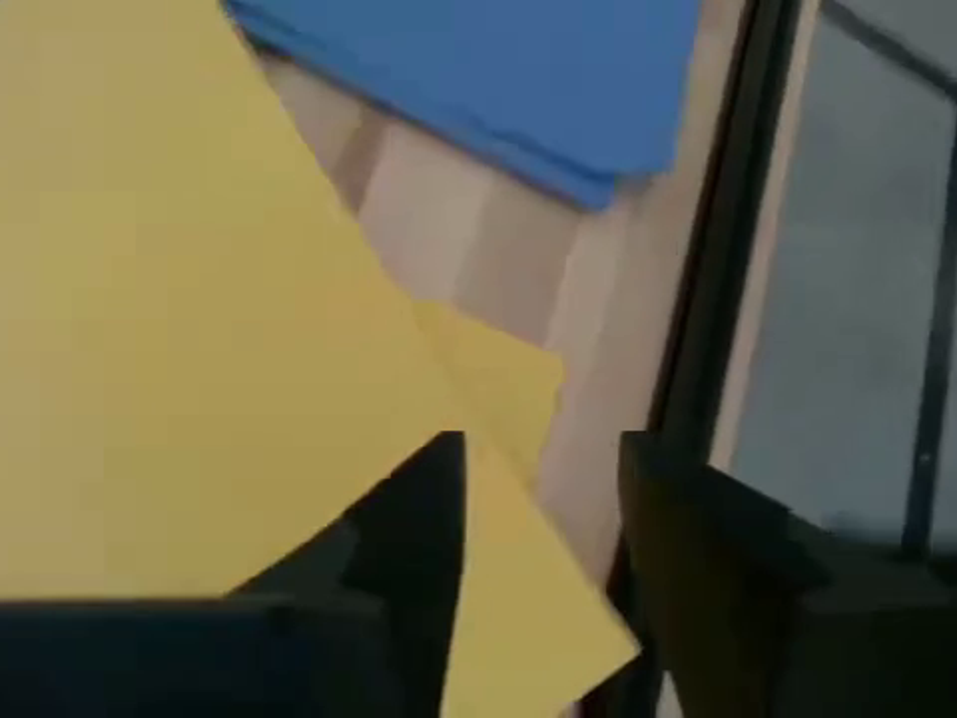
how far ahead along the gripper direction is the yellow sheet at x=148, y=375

~95 millimeters

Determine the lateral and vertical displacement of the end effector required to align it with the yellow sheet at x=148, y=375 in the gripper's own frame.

left by 119 millimeters, down by 22 millimeters

